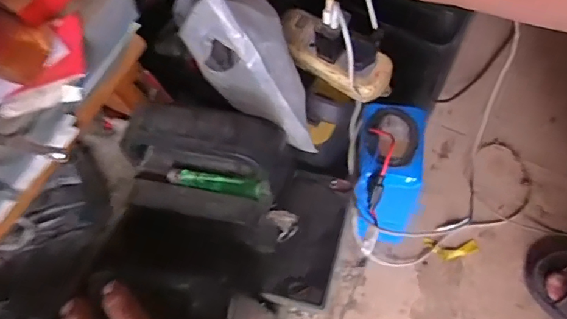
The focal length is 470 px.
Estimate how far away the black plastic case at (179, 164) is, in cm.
38.9
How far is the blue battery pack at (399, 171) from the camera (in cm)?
49.4
